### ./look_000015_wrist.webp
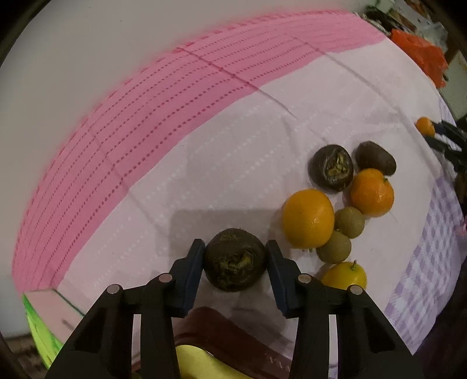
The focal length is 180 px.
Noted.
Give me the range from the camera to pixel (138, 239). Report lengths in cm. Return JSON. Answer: {"estimate_cm": 13.0}
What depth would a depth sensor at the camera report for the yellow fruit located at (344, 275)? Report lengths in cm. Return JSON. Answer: {"estimate_cm": 9.4}
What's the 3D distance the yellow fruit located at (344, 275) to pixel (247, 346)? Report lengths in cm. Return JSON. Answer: {"estimate_cm": 8.1}
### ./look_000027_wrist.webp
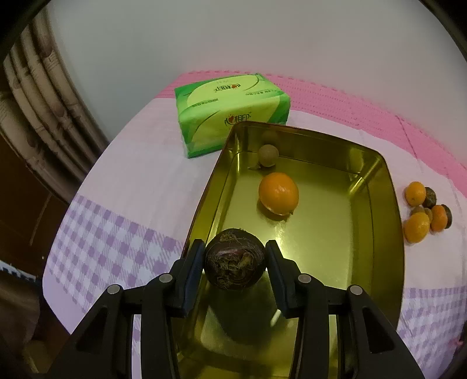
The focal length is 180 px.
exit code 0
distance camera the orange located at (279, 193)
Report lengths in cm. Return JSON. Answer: {"estimate_cm": 15.4}
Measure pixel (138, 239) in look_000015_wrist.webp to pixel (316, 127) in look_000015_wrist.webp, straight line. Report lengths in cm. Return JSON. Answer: {"estimate_cm": 18.9}
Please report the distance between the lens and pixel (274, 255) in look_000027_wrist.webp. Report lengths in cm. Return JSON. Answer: {"estimate_cm": 9.5}
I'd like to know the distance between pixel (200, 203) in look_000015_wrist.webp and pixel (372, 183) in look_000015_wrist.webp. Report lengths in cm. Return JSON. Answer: {"estimate_cm": 13.2}
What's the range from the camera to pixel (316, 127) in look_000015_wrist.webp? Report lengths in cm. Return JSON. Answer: {"estimate_cm": 14.9}
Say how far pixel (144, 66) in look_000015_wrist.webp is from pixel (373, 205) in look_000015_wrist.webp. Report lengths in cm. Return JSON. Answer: {"estimate_cm": 29.8}
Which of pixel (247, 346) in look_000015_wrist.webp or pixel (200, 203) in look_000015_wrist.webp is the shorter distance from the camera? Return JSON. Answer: {"estimate": "pixel (247, 346) in look_000015_wrist.webp"}
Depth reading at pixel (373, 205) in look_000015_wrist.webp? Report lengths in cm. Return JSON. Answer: {"estimate_cm": 10.4}
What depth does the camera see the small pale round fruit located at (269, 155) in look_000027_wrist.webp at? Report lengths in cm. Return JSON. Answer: {"estimate_cm": 19.0}
